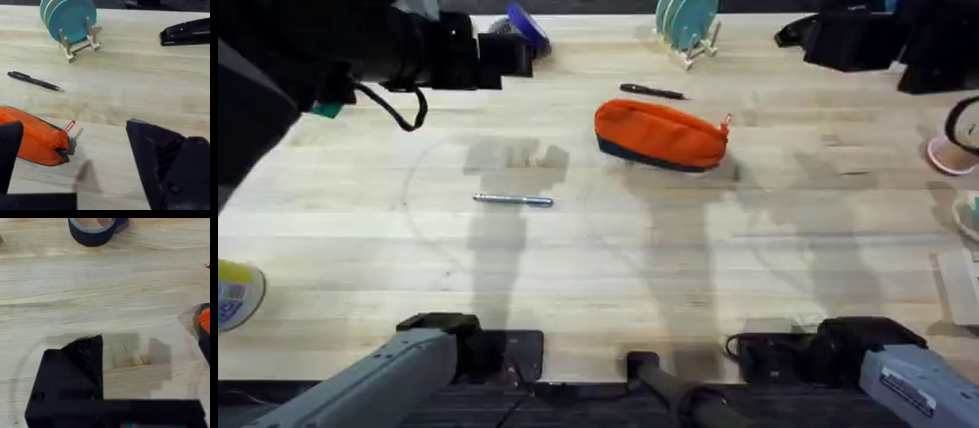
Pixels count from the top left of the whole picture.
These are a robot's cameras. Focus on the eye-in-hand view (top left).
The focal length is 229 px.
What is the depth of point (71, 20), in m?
0.503
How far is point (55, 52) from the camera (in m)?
0.561
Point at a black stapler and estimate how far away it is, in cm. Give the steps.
Position in the image: (207, 28)
Edge pixels: (206, 18), (208, 44)
Apparent size = √((208 - 206)² + (44 - 18)²) = 26 px
Physical size ≈ 5.9 cm
Depth = focal length × physical size / apparent size = 229 × 5.9 / 26 = 52.0 cm
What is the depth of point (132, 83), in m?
0.504
